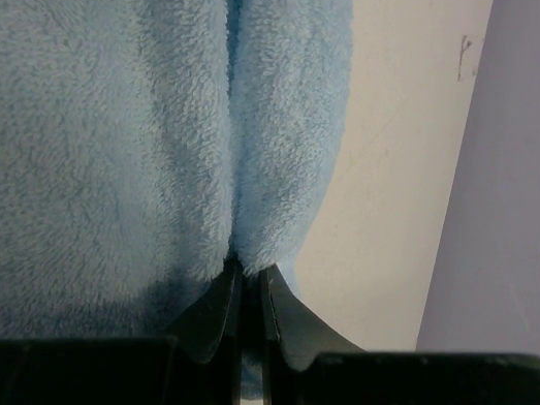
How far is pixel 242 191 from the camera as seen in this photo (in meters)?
0.140

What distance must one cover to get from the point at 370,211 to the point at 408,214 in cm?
9.6

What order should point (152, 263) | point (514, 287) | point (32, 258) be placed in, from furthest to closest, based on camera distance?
point (514, 287) > point (152, 263) > point (32, 258)

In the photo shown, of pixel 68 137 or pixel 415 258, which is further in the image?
pixel 415 258

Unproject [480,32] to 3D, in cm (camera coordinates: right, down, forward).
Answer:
(24.0, -19.4, 47.9)

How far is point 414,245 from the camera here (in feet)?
1.331

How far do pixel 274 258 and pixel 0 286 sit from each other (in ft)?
0.263

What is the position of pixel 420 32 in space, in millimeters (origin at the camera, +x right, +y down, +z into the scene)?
(113, -127, 313)

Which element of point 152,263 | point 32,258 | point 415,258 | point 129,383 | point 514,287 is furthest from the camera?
point 514,287

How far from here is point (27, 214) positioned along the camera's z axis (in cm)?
9.4

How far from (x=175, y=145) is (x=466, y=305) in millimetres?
512

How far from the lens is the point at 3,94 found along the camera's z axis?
88 mm

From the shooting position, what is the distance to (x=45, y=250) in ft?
0.321

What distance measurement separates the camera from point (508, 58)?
0.527 metres

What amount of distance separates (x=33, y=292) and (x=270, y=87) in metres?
0.092

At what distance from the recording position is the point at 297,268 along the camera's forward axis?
0.704 ft

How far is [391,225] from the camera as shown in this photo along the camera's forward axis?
33.5 centimetres

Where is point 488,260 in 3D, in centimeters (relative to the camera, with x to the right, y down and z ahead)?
(27.6, 7.4, 51.6)

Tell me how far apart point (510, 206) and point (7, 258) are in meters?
0.550

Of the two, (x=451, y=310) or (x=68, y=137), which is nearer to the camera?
(x=68, y=137)

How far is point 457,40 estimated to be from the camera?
405 mm

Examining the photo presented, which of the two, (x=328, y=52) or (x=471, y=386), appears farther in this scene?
(x=328, y=52)

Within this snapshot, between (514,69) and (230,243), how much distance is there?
1.734 ft
